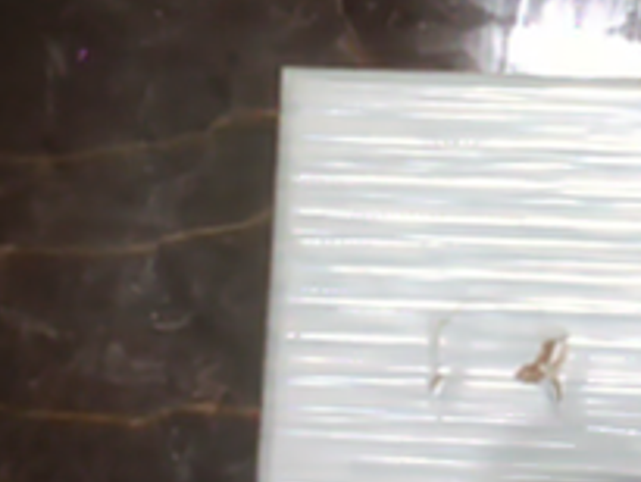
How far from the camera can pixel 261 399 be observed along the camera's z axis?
30.6 centimetres

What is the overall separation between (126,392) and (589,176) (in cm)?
11.6

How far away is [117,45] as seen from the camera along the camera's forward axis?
1.082 feet

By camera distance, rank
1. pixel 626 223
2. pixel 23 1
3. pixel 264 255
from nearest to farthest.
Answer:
pixel 626 223, pixel 264 255, pixel 23 1

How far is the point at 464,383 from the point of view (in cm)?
27.8

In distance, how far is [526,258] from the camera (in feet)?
0.909

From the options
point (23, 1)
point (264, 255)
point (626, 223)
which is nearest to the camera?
point (626, 223)

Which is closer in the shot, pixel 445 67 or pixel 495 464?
pixel 495 464

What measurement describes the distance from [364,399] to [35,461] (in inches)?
3.34

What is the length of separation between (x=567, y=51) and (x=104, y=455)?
13.5 cm

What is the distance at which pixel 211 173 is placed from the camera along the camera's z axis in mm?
323

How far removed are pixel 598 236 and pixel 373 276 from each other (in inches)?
1.81

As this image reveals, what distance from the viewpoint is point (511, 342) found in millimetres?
276

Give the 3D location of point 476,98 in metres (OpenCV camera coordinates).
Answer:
(0.033, -0.030, 0.296)

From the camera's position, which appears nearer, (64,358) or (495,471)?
(495,471)

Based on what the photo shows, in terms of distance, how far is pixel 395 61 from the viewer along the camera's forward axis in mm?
316

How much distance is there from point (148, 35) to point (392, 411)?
10.7 cm

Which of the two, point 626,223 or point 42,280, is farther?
point 42,280

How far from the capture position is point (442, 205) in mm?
282

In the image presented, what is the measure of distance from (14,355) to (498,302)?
11.5 cm

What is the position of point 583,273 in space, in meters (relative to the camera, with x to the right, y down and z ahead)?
(0.051, 0.007, 0.274)

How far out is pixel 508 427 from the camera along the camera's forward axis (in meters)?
0.276

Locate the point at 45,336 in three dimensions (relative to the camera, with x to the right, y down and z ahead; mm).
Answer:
(-60, 21, 328)
